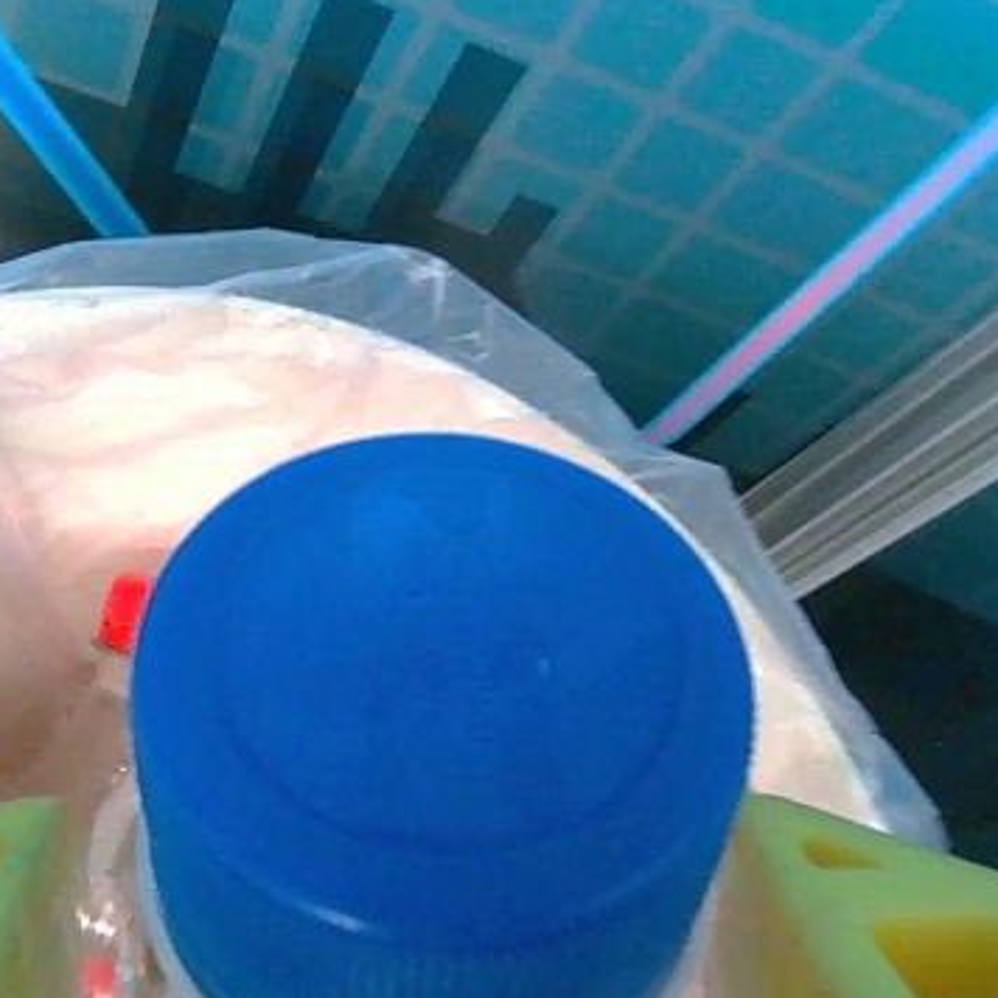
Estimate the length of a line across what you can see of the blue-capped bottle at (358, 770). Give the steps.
Real span ≈ 3.9 cm
Edge pixels: (138, 770), (749, 770)
Span in the image = 749 − 138 = 611 px
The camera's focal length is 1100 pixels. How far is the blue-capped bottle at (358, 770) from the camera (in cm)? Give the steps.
Depth = focal length × real span ÷ span in the image = 1100 × 3.9 ÷ 611 = 7.0 cm
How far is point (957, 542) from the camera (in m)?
0.420
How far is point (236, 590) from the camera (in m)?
0.078
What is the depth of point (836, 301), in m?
0.394
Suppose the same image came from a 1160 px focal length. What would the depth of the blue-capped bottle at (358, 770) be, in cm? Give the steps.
Depth = focal length × real span ÷ span in the image = 1160 × 3.9 ÷ 611 = 7.4 cm
